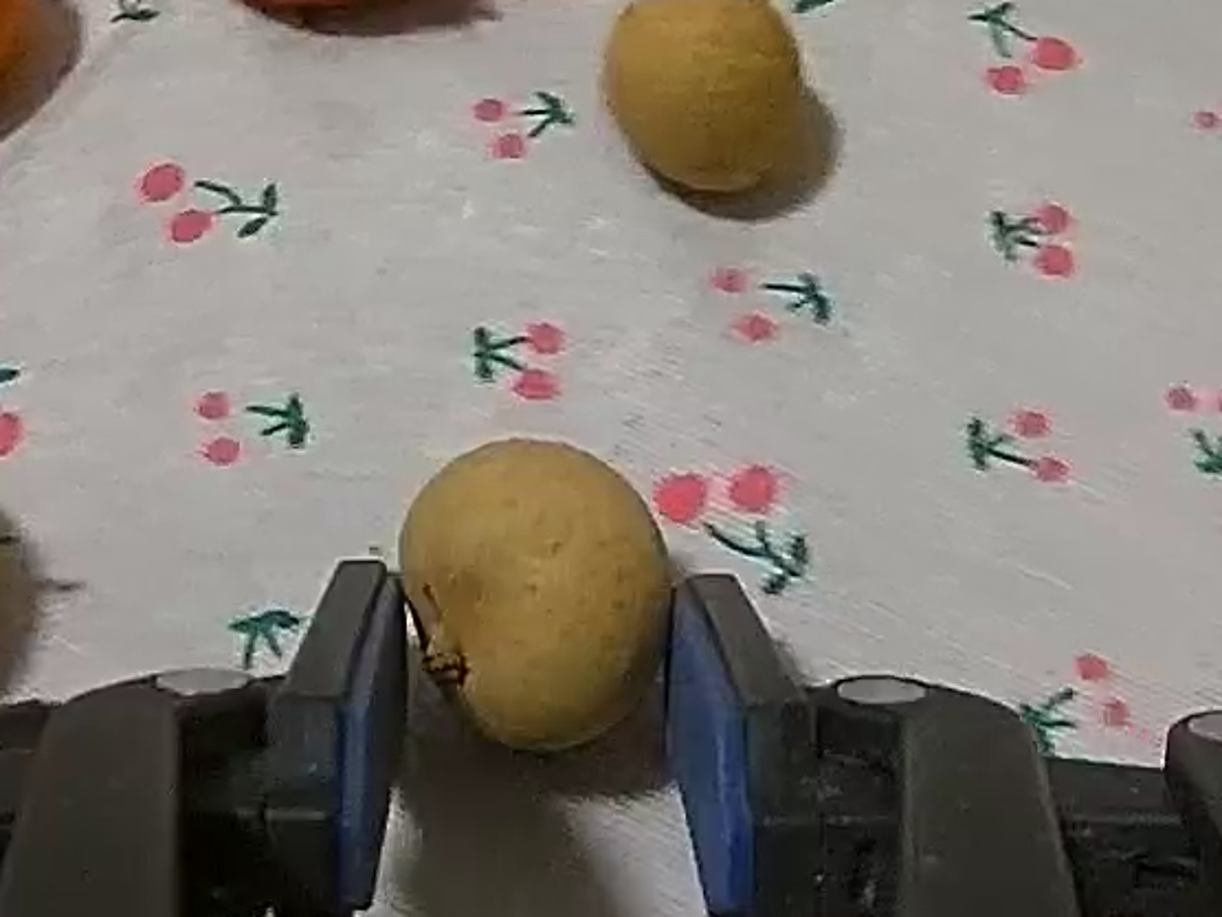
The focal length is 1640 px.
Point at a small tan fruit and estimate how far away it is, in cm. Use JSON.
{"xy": [539, 590], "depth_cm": 13.9}
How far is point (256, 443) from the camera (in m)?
0.193
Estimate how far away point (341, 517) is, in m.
0.187
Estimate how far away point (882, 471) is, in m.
0.188
